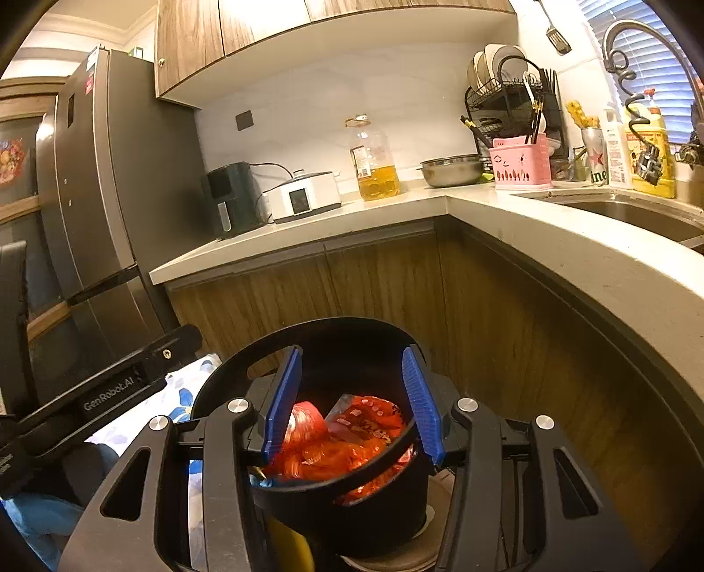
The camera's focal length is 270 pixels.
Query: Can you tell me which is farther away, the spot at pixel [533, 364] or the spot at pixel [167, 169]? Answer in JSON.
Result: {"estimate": "spot at pixel [167, 169]"}
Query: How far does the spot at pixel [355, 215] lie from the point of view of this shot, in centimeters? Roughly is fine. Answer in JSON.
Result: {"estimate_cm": 66}
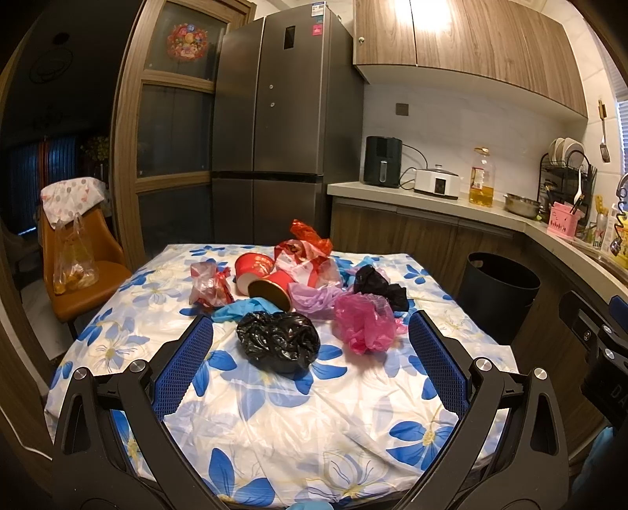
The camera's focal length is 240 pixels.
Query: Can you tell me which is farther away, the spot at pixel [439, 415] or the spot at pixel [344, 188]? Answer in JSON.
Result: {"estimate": "spot at pixel [344, 188]"}
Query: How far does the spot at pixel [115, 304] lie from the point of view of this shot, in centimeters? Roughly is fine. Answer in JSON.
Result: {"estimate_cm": 34}
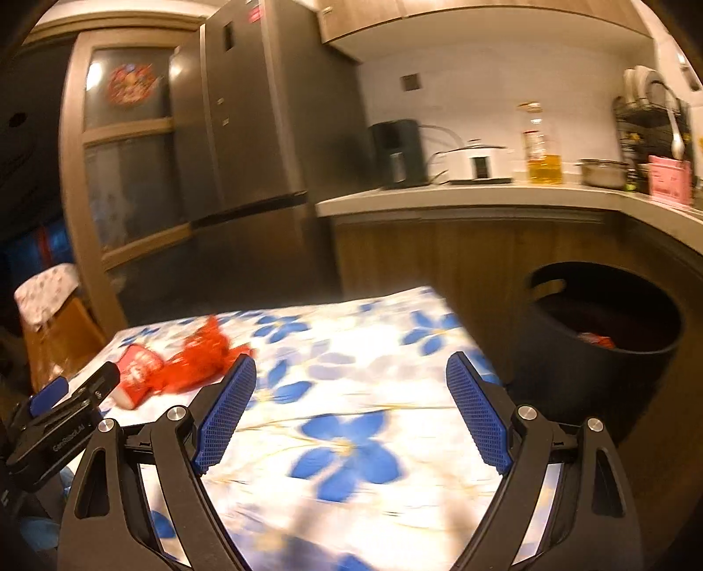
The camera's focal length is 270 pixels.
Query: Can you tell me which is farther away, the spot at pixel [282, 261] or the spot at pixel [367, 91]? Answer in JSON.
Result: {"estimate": "spot at pixel [367, 91]"}
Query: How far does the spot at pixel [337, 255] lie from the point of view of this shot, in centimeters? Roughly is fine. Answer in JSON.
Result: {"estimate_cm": 98}
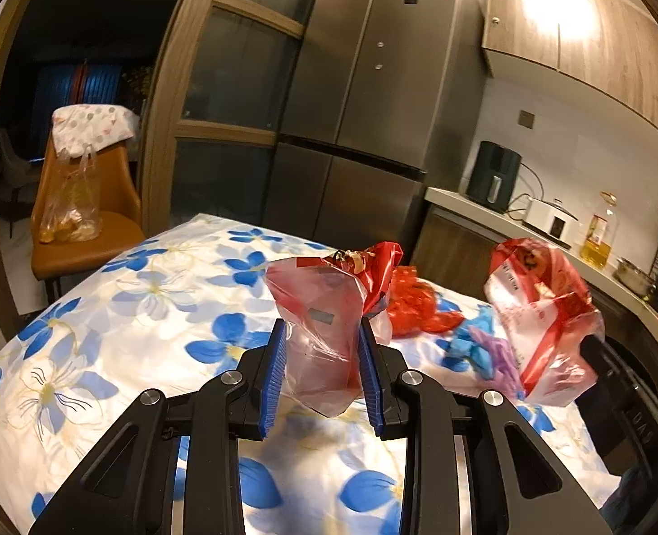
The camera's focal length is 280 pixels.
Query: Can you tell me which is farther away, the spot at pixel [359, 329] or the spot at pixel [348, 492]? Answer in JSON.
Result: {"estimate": "spot at pixel [348, 492]"}
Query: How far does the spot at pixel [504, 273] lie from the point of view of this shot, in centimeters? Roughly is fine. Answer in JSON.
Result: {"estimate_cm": 20}
